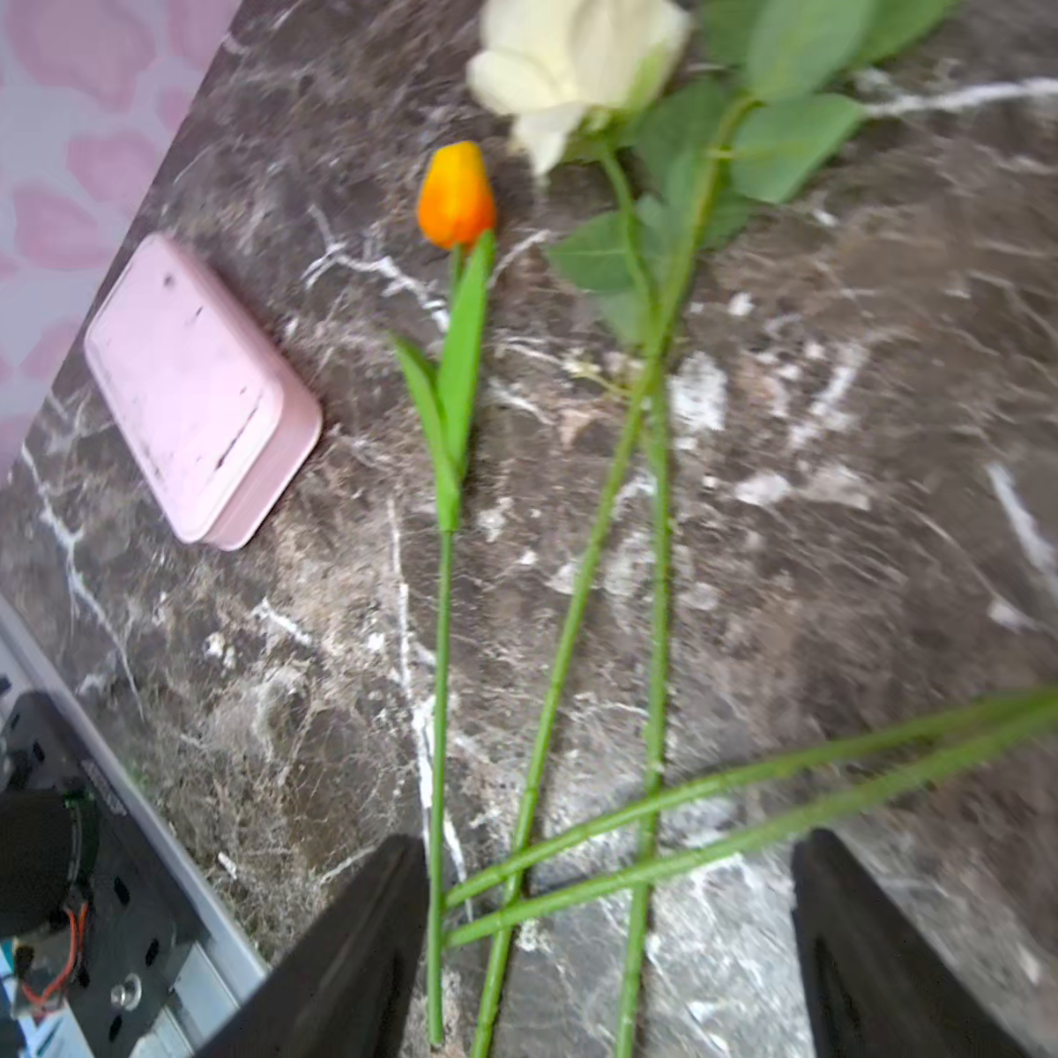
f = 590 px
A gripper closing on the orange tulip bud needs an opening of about 3 cm.
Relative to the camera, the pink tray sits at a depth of 30 cm.
